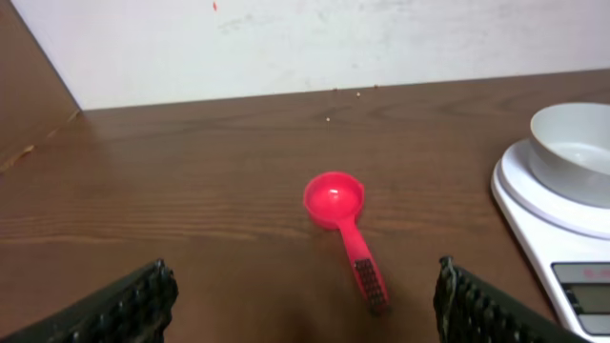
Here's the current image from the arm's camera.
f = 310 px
<question>Looking at the image, is the white rectangular scale at pixel (568, 252) situated on the gripper's left or right?</question>
<answer>right</answer>
<question>What is the remaining forward travel for the fingers to reach the white rectangular scale at pixel (568, 252)?</question>
<answer>133 millimetres</answer>
